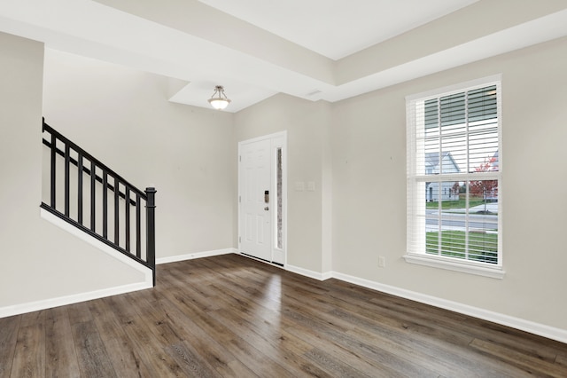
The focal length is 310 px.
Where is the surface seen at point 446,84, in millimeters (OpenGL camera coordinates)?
(1699, 1088, -3230)

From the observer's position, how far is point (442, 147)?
130 inches

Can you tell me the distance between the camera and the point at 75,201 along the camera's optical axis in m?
4.32

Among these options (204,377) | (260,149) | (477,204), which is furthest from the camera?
(260,149)

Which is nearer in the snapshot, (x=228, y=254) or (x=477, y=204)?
(x=477, y=204)

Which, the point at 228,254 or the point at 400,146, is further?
the point at 228,254

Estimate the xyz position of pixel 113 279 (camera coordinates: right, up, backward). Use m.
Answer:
(-1.99, -1.05, -3.62)

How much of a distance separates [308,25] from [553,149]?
2.41m

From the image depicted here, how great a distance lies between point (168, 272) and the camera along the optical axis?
4.57m

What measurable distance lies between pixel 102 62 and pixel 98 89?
41cm

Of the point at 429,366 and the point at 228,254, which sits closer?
the point at 429,366

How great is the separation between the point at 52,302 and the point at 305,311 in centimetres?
264

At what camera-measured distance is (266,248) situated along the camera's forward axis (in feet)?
17.2

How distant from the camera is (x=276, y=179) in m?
5.08

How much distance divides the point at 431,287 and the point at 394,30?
269 centimetres

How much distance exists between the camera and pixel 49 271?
127 inches

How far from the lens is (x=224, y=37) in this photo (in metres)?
2.77

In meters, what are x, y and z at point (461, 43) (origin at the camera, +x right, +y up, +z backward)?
(1.54, 1.26, -2.68)

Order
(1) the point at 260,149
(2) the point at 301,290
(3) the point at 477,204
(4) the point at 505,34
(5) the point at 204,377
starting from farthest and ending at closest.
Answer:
(1) the point at 260,149 > (2) the point at 301,290 > (3) the point at 477,204 > (4) the point at 505,34 > (5) the point at 204,377

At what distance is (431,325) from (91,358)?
2.83 m

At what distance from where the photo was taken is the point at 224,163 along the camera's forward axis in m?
5.91

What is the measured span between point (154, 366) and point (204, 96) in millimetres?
3852

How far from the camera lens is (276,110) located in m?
4.98
